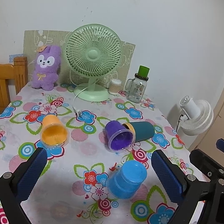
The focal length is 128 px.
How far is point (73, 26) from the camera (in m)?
0.525
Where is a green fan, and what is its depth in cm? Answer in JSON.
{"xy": [94, 64], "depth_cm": 44.8}
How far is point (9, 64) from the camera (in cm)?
53.7
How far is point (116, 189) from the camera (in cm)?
22.2
